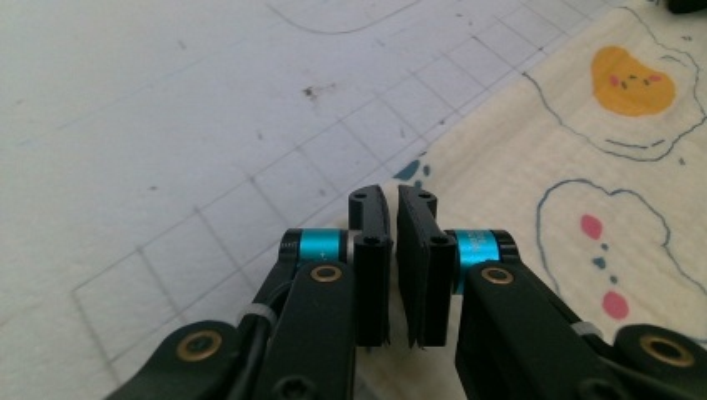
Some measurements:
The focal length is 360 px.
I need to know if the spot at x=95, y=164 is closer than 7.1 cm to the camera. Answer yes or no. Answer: No.
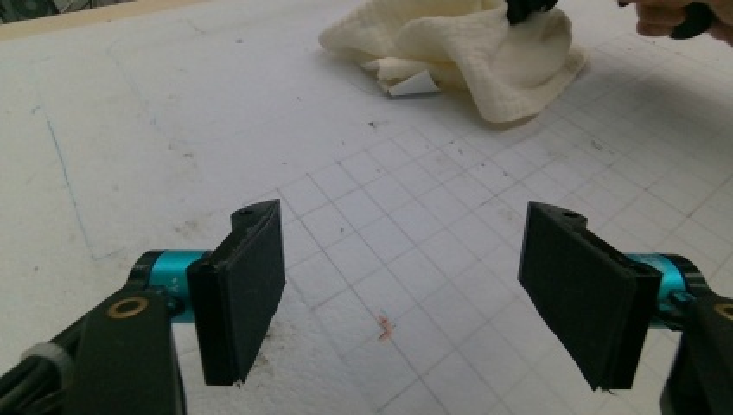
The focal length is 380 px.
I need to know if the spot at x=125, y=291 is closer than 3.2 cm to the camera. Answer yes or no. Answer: No.
